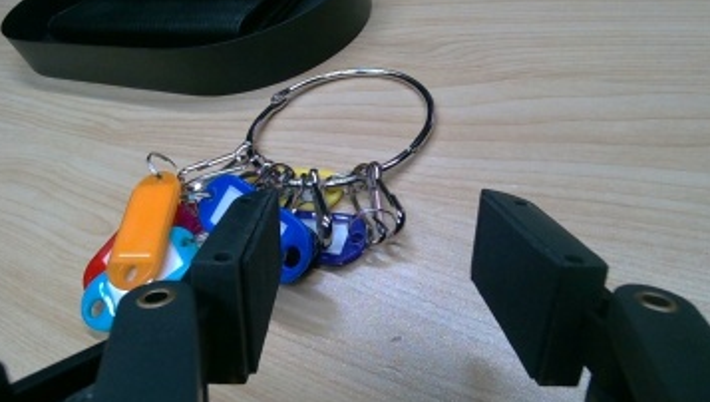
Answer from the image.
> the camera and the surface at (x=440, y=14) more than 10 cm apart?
Yes
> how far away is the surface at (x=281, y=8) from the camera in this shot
Around 27.4 cm
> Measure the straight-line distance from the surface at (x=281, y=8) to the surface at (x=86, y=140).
Around 14.1 cm
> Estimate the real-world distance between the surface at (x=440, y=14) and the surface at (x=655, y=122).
Around 13.3 cm
